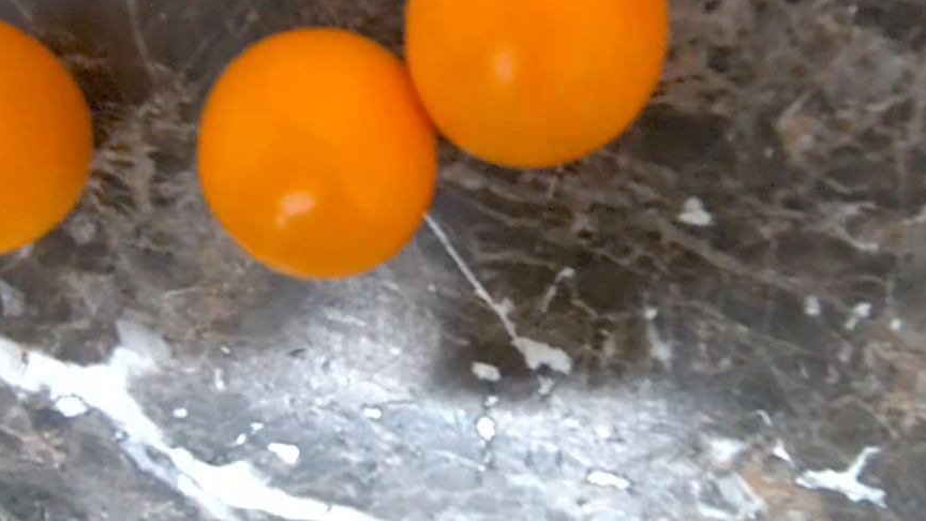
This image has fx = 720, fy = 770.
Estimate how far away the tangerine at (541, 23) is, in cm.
8.8
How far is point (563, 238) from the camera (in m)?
0.120
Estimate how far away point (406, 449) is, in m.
0.134
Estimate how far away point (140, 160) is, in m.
0.122
